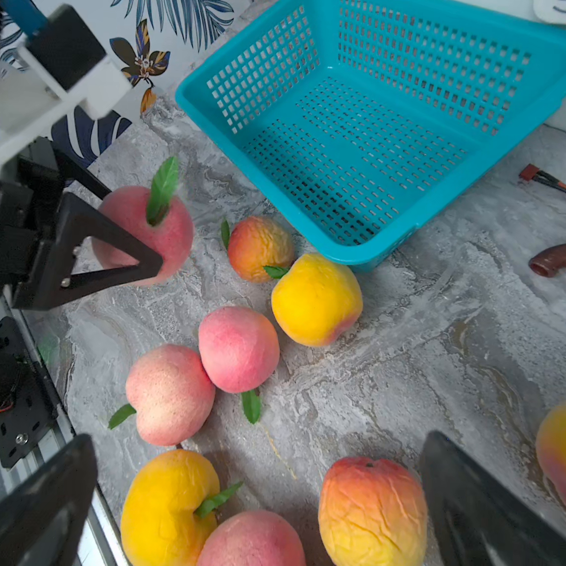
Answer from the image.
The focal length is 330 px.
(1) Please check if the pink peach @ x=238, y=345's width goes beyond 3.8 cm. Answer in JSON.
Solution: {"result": true}
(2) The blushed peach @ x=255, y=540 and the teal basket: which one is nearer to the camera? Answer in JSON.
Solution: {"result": "blushed peach"}
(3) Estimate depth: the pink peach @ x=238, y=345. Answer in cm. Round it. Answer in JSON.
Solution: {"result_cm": 28}
